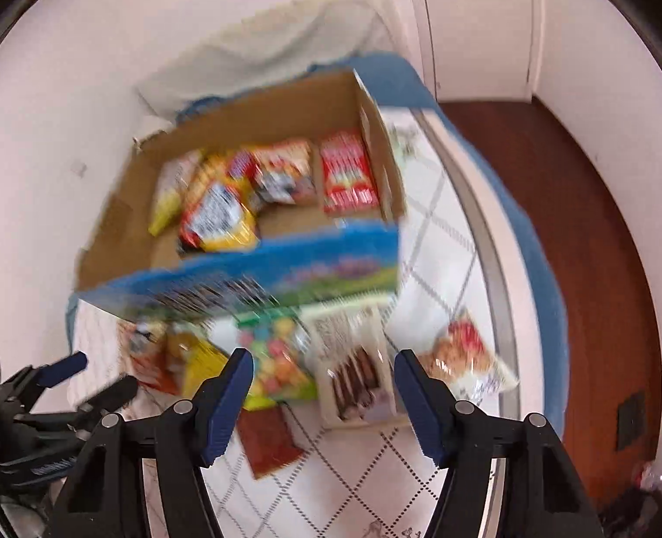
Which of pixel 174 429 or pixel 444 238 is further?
pixel 444 238

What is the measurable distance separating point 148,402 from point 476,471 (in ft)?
1.26

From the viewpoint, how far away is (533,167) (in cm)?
115.0

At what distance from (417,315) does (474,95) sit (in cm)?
206.5

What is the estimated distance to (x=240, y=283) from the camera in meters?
0.19

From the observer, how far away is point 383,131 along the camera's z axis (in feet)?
0.62

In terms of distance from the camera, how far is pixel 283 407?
8.73 inches

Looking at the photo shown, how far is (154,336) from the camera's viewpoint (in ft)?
0.89

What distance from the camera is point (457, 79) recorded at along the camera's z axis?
135.3cm

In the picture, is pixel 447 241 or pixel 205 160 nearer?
pixel 447 241

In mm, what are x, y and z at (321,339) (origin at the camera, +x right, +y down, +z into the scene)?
(-8, 60, 223)

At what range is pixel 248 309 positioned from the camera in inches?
9.74

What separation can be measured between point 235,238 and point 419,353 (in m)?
0.22

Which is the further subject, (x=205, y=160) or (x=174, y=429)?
(x=205, y=160)

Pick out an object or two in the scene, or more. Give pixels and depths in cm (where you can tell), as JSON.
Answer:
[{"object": "reddish-brown wooden floor", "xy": [594, 249]}, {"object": "tabletop", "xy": [368, 488], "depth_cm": 17.8}]

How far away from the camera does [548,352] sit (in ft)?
0.57

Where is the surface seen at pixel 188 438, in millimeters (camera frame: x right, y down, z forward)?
(-42, 50, 59)

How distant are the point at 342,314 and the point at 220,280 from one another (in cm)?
10.7
